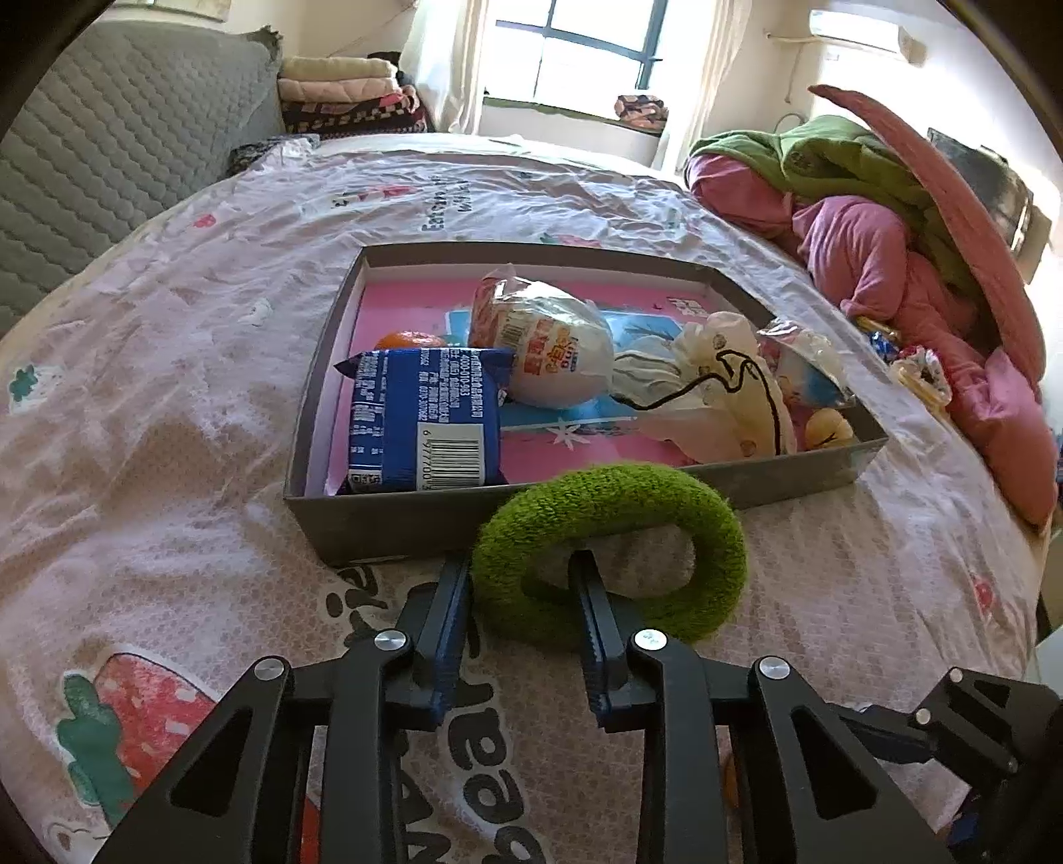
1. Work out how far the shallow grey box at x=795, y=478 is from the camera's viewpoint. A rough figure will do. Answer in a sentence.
Relative to the camera, the shallow grey box at x=795, y=478 sits at a depth of 16 cm.
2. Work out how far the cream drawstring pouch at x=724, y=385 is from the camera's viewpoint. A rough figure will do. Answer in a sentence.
Relative to the camera, the cream drawstring pouch at x=724, y=385 sits at a depth of 16 cm.
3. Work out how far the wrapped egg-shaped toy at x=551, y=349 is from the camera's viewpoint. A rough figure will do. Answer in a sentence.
Relative to the camera, the wrapped egg-shaped toy at x=551, y=349 sits at a depth of 16 cm.
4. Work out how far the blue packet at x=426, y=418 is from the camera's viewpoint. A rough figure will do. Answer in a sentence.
Relative to the camera, the blue packet at x=426, y=418 sits at a depth of 13 cm.
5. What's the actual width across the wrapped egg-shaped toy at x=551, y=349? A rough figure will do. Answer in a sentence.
Measured across, the wrapped egg-shaped toy at x=551, y=349 comes to 7 cm.
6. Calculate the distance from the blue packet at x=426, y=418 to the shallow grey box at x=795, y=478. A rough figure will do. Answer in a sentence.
The distance separating the blue packet at x=426, y=418 and the shallow grey box at x=795, y=478 is roughly 16 cm.
